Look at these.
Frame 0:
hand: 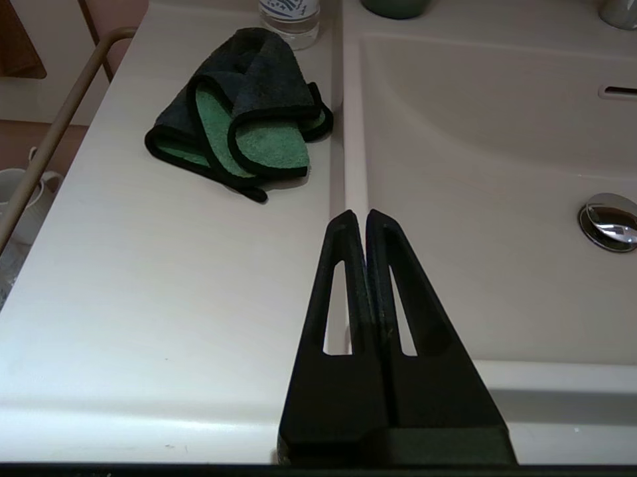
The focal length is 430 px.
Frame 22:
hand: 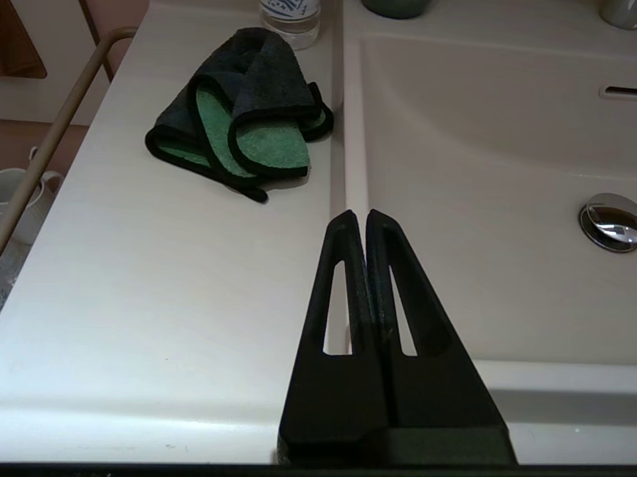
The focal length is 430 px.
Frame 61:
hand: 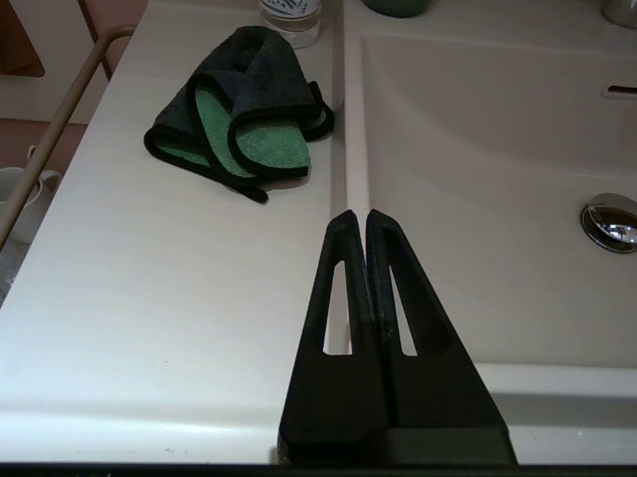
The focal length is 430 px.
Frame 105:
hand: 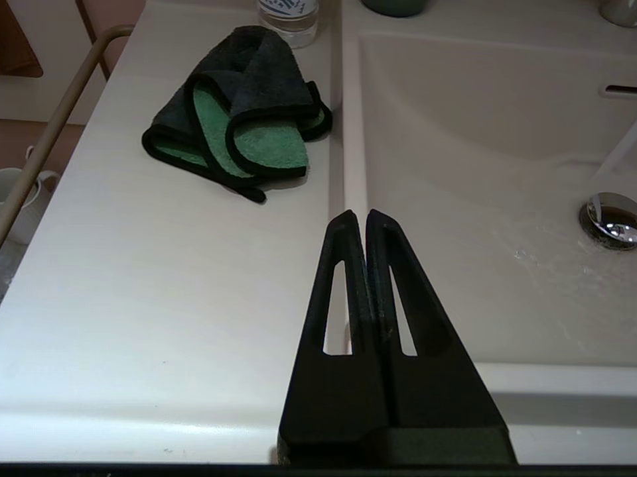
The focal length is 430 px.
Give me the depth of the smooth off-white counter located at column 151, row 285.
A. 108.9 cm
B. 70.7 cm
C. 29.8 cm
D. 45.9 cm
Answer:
C. 29.8 cm
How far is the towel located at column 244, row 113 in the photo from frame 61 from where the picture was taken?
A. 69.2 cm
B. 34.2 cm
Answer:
B. 34.2 cm
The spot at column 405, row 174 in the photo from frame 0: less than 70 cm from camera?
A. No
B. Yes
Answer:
B. Yes
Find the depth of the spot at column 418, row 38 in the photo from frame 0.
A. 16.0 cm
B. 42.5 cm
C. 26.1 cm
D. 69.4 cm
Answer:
B. 42.5 cm
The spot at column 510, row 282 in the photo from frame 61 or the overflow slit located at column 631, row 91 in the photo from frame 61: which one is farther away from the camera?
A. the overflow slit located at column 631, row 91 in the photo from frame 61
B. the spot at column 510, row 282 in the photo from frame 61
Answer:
A. the overflow slit located at column 631, row 91 in the photo from frame 61
